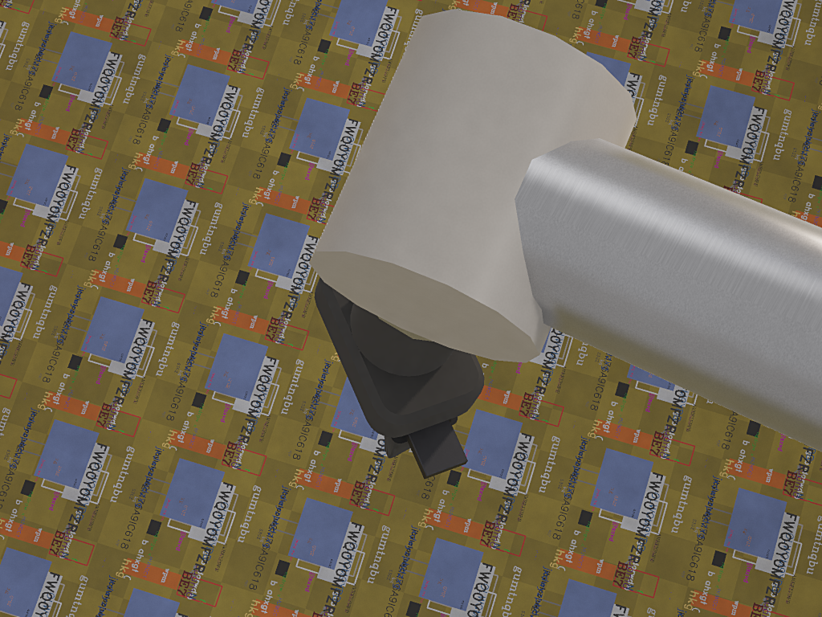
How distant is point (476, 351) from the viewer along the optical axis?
67.0cm

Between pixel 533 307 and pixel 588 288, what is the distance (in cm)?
2.6

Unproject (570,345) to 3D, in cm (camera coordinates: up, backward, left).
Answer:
(-4.3, -189.4, -18.4)

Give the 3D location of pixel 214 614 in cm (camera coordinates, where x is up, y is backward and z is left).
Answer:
(-34.1, -182.9, 21.9)

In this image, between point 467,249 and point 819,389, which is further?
point 467,249

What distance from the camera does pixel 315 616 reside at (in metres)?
1.824

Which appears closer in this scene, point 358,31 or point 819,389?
point 819,389

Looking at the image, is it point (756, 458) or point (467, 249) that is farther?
point (756, 458)

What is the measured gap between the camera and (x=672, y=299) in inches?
22.81

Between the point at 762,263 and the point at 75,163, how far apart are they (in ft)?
4.958

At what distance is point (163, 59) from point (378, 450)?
21.86 inches

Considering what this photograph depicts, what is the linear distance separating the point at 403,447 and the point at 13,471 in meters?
1.161

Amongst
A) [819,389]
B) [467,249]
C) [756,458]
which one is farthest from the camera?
[756,458]

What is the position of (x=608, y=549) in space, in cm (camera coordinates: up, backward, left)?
(-26.9, -183.1, -22.1)

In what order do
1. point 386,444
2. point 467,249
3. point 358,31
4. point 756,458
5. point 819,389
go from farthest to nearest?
point 358,31 → point 756,458 → point 386,444 → point 467,249 → point 819,389

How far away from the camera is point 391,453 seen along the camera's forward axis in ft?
2.729

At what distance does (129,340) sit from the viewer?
191.7cm

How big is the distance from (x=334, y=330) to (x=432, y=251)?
0.638ft

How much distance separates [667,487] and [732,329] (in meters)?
1.303

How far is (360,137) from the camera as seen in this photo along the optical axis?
1.972 metres

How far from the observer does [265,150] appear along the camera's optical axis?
1973 millimetres

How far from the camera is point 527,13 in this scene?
2007mm

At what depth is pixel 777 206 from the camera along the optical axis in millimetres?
1929
